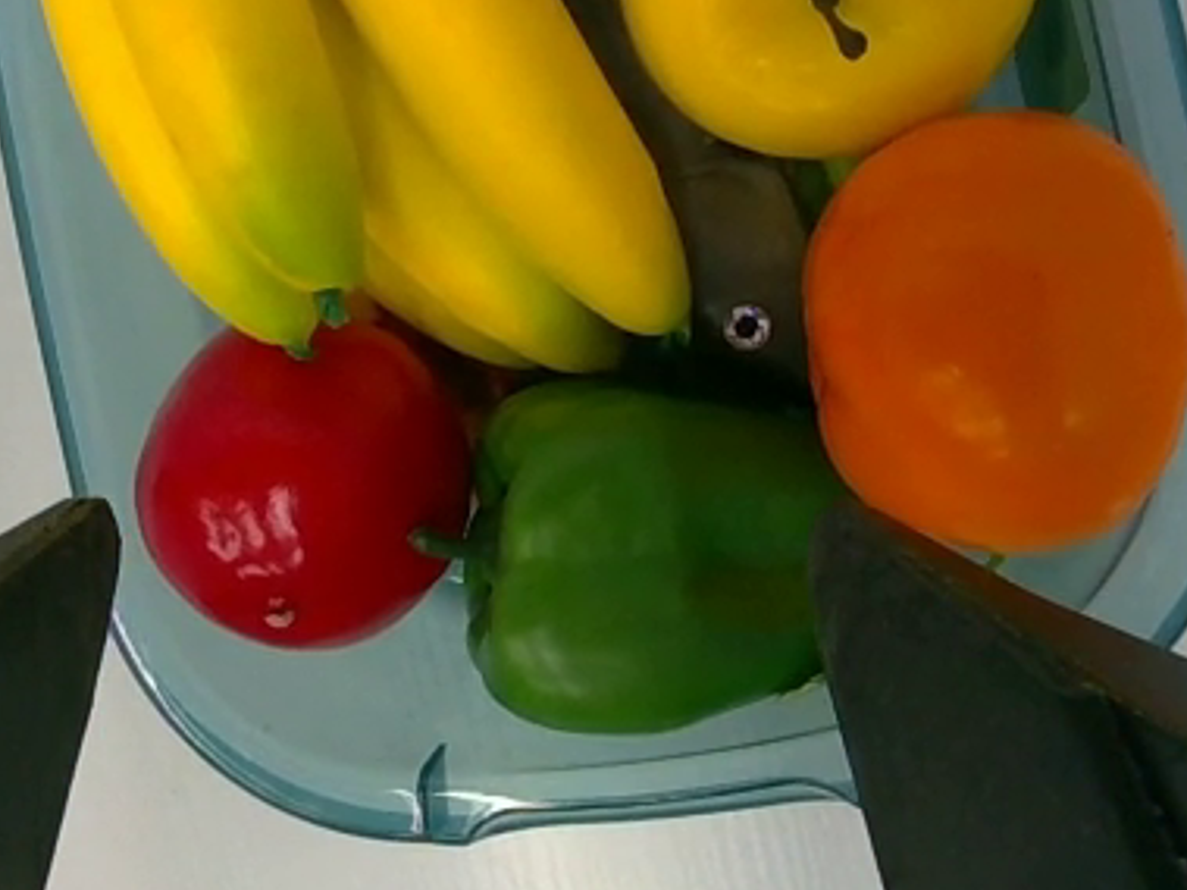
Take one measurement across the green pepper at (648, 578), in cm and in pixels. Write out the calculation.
True size ≈ 7.0 cm
Edges: (625, 734), (675, 396)
Apparent size = √((675 − 625)² + (734 − 396)²) = 342 px
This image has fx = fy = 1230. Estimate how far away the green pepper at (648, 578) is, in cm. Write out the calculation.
Distance = focal length × true size / apparent size = 1230 × 7.0 / 342 = 25.2 cm
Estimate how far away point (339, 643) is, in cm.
27.5
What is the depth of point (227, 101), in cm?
21.8
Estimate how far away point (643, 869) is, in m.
0.337
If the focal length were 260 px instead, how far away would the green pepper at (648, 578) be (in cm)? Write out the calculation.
Distance = focal length × true size / apparent size = 260 × 7.0 / 342 = 5.3 cm
